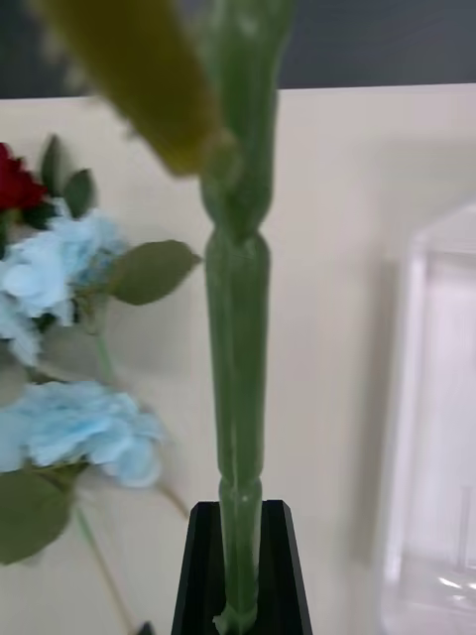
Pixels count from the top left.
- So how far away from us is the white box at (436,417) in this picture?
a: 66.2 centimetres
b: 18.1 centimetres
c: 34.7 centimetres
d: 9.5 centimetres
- c: 34.7 centimetres
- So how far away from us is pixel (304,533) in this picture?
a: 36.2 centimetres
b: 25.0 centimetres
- a: 36.2 centimetres
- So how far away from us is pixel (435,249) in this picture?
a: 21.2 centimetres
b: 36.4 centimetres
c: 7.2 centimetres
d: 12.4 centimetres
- b: 36.4 centimetres
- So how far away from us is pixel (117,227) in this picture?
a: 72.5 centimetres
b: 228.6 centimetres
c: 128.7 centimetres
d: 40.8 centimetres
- d: 40.8 centimetres
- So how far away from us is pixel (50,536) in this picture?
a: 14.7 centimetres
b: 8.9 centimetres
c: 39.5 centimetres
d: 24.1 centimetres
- c: 39.5 centimetres
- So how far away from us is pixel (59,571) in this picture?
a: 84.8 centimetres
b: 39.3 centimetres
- b: 39.3 centimetres
